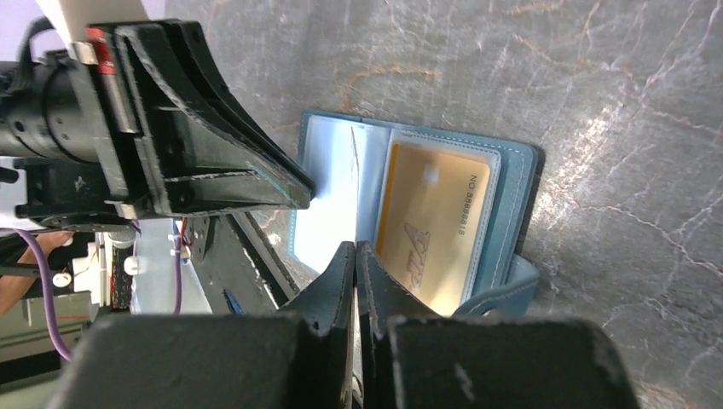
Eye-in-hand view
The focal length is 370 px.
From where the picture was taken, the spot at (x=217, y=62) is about 377 millimeters away.
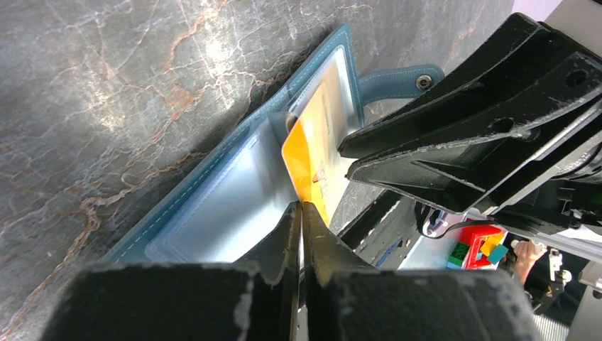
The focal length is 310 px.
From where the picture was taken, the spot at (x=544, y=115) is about 141 millimeters away.
